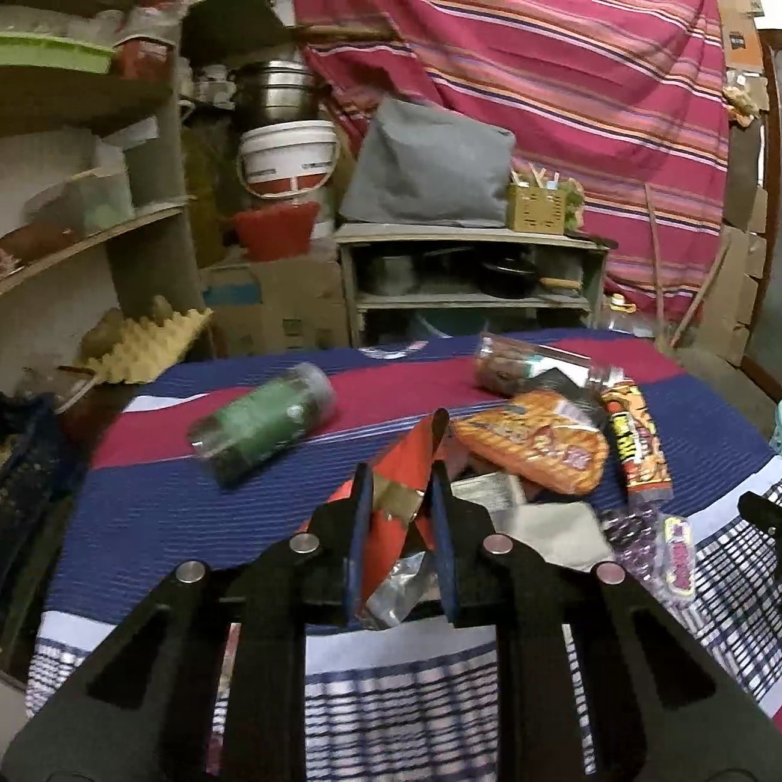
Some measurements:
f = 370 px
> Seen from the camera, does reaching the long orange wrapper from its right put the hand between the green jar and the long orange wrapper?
No
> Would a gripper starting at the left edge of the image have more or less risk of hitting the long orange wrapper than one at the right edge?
Less
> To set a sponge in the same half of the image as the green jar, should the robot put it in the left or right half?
Left
